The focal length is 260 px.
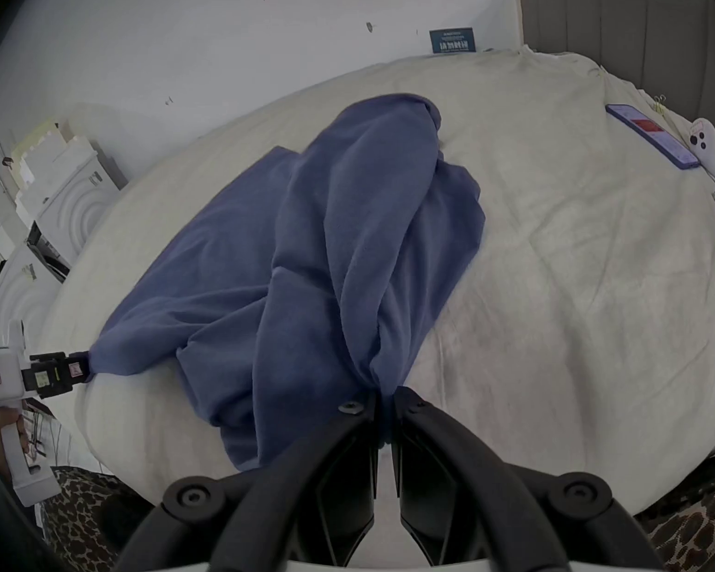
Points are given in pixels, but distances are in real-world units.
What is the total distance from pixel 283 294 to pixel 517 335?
134 millimetres

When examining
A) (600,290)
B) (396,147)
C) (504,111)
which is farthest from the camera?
(504,111)

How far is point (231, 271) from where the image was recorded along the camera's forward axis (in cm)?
22.4

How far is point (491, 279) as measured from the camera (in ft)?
0.479

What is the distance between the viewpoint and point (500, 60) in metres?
0.429

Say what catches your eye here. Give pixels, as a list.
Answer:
- headboard [664, 41]
- phone [650, 135]

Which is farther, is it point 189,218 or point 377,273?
point 189,218

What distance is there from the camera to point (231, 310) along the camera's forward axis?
0.632 ft

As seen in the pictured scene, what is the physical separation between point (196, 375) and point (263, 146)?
39.7 cm

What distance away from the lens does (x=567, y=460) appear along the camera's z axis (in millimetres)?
79

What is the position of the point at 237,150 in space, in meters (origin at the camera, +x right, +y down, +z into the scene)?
(-0.250, -0.268, 0.453)

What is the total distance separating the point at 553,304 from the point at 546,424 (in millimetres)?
70

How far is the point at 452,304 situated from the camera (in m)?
0.146

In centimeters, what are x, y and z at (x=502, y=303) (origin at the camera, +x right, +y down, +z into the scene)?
(8.3, 1.1, 13.6)

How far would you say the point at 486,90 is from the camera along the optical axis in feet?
1.004

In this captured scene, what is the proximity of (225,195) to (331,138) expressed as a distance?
7.84 inches

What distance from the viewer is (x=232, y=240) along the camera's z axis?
9.82 inches

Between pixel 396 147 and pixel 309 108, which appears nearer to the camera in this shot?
pixel 396 147
